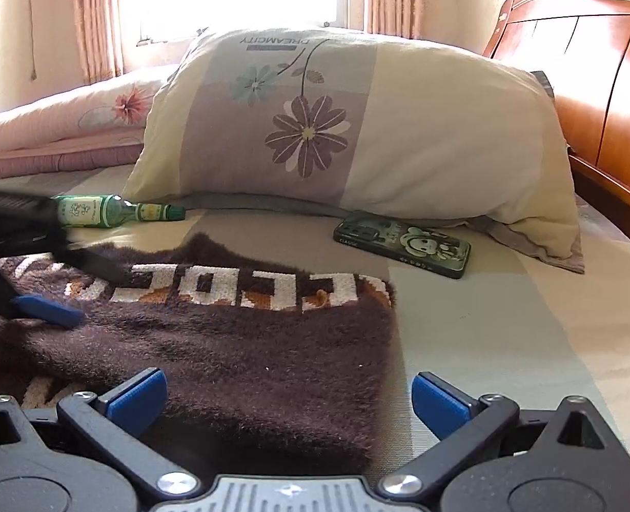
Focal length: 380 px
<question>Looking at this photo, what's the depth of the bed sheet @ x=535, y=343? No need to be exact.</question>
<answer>0.30 metres.</answer>
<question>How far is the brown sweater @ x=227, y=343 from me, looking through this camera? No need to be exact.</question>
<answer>0.26 metres.</answer>
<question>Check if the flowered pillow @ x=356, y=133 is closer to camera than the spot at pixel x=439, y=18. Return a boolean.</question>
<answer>True</answer>
